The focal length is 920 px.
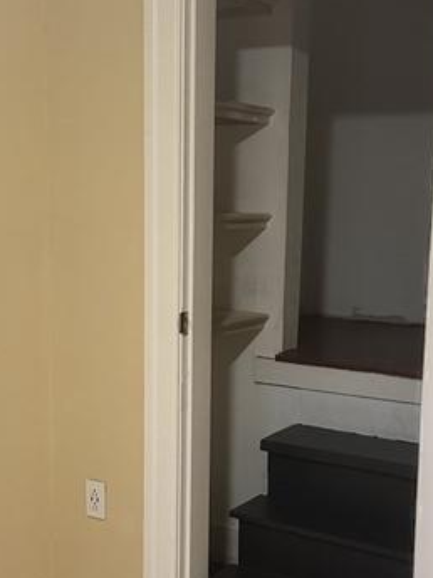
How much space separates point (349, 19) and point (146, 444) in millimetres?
2601

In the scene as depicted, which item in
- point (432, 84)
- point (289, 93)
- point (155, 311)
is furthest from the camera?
point (432, 84)

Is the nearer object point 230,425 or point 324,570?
point 324,570

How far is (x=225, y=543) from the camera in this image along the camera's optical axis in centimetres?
337

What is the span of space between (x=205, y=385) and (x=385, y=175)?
2.00 metres

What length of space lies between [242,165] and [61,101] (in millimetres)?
777

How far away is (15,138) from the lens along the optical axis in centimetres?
267

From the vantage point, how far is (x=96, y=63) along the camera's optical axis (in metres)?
2.66

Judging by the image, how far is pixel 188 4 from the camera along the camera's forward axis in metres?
2.49

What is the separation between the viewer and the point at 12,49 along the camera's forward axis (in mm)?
2645

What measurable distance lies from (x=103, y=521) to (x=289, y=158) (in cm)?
137

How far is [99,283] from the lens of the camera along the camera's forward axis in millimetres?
2717

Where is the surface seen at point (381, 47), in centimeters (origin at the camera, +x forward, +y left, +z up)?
(435, -78, 112)

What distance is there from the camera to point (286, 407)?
313cm

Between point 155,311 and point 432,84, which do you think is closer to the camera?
point 155,311

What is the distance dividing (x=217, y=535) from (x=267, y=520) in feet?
2.17

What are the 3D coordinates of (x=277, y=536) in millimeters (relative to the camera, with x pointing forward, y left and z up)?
(2751, -186, -752)

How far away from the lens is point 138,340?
8.72 ft

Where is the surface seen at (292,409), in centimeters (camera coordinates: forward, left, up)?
(311, -26, -41)

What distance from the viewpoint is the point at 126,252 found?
266 centimetres

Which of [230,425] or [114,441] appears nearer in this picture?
[114,441]

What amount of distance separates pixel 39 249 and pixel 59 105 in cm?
42

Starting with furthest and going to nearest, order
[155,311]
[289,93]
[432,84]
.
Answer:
[432,84], [289,93], [155,311]
